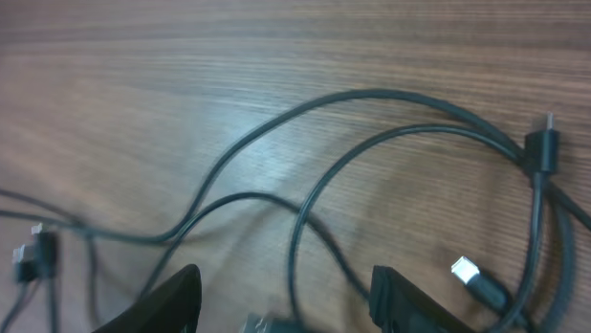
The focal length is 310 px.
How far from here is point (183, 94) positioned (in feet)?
0.705

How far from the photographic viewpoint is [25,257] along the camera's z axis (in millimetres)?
226

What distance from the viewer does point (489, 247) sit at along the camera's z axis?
0.413 feet

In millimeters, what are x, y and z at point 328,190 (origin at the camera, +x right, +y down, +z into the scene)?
(17, 12, 158)

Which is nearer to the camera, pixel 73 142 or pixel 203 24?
pixel 203 24

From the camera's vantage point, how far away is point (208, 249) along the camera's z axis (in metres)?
0.177

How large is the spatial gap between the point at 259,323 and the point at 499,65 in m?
0.167

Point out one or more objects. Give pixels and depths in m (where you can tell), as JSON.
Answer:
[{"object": "cable", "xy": [303, 211]}, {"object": "silver-tipped plug", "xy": [470, 275], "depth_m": 0.121}]

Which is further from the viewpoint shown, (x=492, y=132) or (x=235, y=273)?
(x=235, y=273)

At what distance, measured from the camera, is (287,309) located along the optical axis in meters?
0.152

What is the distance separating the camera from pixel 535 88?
5.20 inches

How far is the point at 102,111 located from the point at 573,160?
29.5 cm

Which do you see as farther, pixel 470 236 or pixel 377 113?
pixel 377 113

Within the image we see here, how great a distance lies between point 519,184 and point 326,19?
0.131 m

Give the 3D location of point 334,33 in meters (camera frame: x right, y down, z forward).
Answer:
(0.022, -0.076, 0.177)

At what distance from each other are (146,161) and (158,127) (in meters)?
0.025

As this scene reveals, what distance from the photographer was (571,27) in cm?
13.2

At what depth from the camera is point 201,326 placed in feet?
0.552
